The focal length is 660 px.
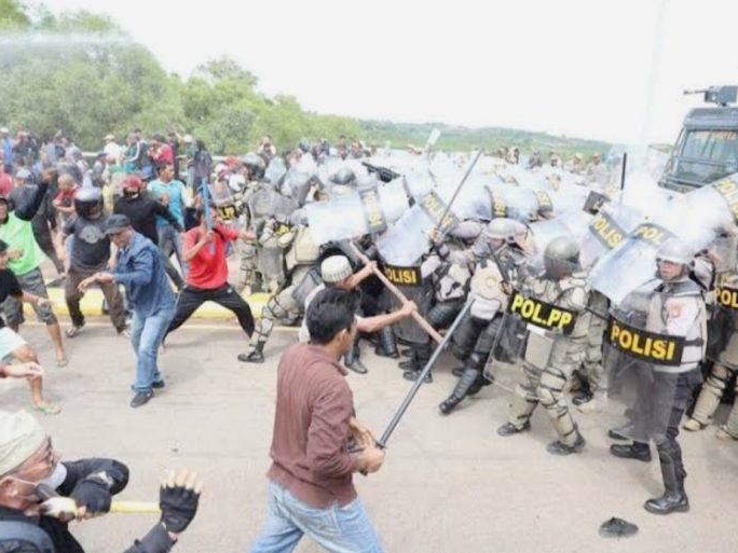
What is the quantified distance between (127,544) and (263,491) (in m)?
0.89

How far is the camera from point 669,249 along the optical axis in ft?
13.3

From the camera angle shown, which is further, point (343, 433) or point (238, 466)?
point (238, 466)

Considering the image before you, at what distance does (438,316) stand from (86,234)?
352 cm

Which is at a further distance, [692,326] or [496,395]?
[496,395]

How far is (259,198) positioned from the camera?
8.37 m

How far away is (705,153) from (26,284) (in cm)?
910

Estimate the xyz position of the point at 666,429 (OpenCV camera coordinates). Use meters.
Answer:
(1.86, 0.96, 4.07)

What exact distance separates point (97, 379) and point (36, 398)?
0.77m

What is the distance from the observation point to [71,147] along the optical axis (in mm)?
18237

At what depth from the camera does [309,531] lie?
9.00 feet

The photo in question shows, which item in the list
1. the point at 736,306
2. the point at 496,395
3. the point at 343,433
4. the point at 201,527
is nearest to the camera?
the point at 343,433

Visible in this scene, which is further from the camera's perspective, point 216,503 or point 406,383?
point 406,383

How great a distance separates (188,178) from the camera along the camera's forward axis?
16.3 m

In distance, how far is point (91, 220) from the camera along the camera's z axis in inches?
263

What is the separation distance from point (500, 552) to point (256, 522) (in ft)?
4.80

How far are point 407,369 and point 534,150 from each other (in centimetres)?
1550

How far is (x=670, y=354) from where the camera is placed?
3.95 m

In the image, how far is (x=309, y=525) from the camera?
2.72 meters

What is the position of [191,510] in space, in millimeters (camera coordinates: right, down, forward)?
(-574, 758, 2170)

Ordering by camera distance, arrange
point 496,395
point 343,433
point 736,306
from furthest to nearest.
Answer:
point 496,395 → point 736,306 → point 343,433

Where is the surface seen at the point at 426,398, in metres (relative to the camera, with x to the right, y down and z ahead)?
(0.52, 1.10, 5.94)

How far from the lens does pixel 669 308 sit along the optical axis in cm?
405
